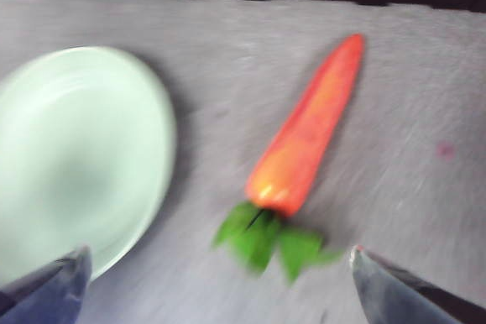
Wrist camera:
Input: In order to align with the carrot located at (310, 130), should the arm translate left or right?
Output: right
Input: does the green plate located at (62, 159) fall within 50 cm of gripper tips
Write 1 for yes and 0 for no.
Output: 1
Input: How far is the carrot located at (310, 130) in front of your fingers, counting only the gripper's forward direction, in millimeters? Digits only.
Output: 132
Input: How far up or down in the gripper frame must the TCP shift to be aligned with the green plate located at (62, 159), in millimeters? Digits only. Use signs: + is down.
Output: 30
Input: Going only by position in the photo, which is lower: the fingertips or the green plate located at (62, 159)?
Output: the fingertips
